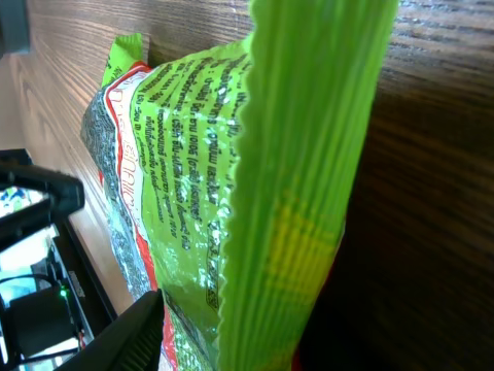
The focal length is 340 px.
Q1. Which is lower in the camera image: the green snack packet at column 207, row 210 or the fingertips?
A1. the fingertips

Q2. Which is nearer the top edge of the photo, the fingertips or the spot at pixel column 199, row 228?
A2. the spot at pixel column 199, row 228

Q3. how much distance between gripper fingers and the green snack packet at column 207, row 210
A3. approximately 4.1cm

